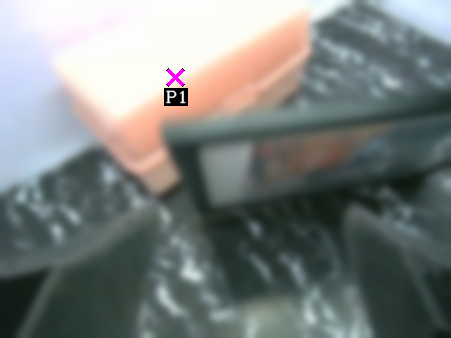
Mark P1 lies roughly 337 mm from the fingertips.
